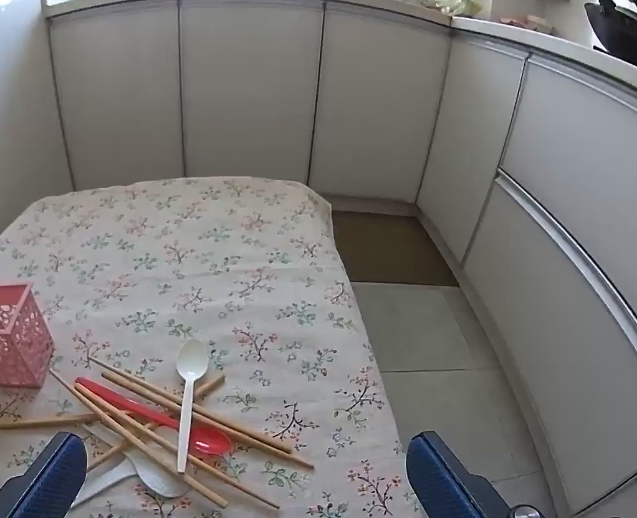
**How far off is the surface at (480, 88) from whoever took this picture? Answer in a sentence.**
The range from the camera to the surface at (480, 88) is 92.2 centimeters.

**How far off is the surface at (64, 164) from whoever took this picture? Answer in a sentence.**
The range from the camera to the surface at (64, 164) is 102.9 centimeters.

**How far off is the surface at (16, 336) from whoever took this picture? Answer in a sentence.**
The range from the camera to the surface at (16, 336) is 28.3 centimeters.

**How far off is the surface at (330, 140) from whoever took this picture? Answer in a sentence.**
The range from the camera to the surface at (330, 140) is 118.6 centimeters.

